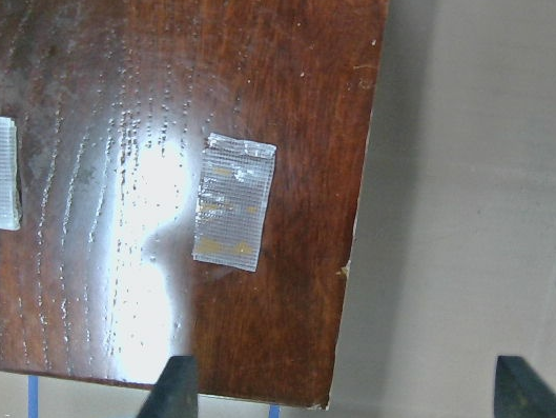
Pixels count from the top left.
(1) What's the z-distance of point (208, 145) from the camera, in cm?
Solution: 22.1 centimetres
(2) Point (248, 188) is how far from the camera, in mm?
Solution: 223 millimetres
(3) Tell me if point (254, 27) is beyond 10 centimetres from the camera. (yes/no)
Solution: yes
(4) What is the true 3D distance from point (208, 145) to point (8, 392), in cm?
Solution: 38.4 centimetres
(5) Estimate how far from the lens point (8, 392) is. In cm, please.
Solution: 46.7 centimetres
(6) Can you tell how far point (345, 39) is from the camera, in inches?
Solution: 8.2 inches
